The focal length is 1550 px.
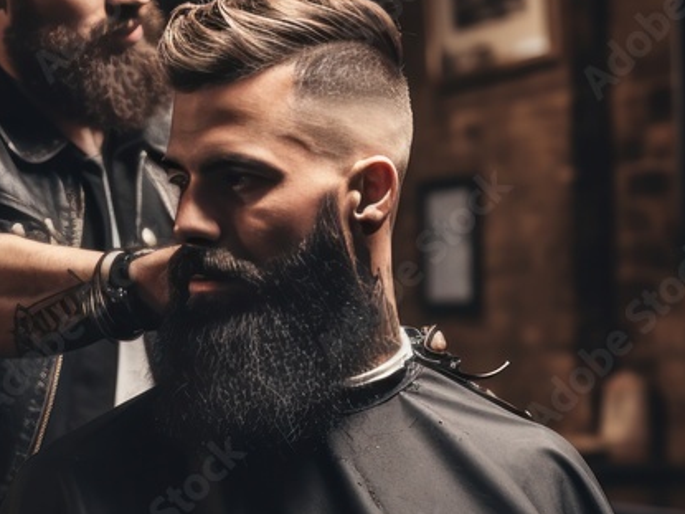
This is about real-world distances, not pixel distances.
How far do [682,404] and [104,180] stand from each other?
303 cm

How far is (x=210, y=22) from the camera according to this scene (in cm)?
153

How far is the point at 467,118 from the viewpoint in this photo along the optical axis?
211 inches

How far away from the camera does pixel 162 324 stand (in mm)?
1427

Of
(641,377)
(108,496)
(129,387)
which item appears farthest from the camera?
(641,377)

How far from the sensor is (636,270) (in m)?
4.70

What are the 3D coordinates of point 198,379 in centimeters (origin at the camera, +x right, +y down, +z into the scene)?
(-14, 12, 146)

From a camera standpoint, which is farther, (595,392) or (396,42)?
(595,392)

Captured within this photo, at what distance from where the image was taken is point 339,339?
60.8 inches

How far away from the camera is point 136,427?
1.54m

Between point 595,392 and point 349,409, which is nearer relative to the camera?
point 349,409

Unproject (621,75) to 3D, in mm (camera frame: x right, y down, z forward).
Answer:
(824, -537, 4700)

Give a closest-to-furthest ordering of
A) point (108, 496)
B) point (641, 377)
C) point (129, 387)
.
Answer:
1. point (108, 496)
2. point (129, 387)
3. point (641, 377)

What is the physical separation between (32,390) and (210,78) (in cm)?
43

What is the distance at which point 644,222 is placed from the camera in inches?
183

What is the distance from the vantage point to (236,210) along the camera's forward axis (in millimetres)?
1466

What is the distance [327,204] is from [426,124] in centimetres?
416

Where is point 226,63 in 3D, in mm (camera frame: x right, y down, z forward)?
(-111, -185, 1491)

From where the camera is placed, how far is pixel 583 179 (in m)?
4.82

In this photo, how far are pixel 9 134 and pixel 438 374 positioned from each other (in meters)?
0.55

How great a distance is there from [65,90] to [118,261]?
389mm

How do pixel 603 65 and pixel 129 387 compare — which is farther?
pixel 603 65

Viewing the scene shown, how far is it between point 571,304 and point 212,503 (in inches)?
137
